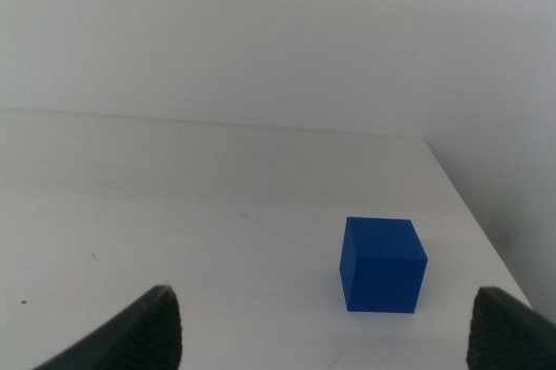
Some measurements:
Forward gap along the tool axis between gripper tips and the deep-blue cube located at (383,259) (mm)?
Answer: 186 mm
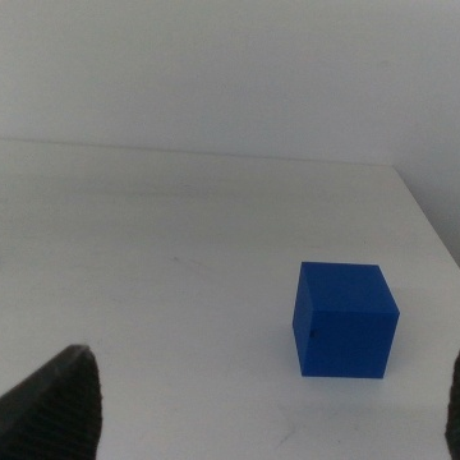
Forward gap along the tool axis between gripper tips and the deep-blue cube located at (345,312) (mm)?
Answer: 186 mm
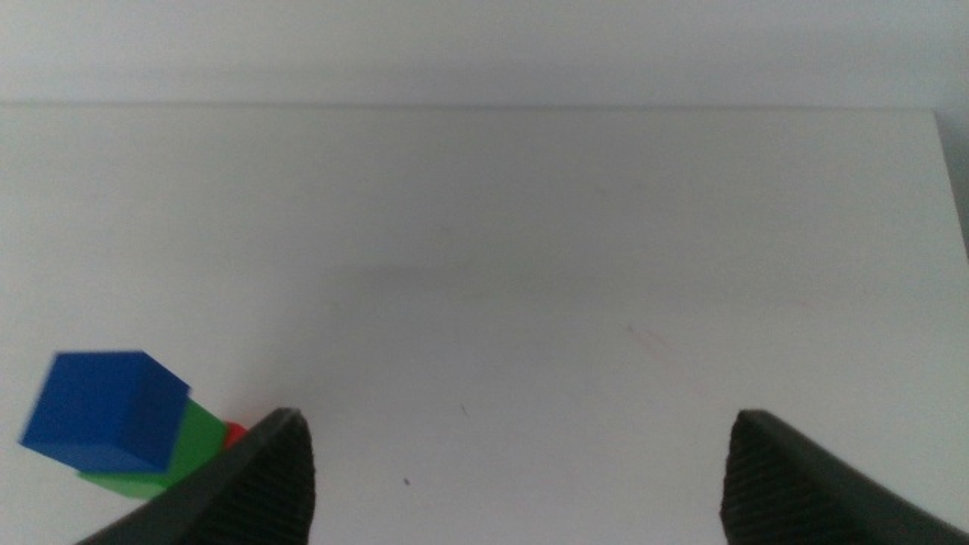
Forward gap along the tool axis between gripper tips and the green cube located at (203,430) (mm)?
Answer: 256 mm
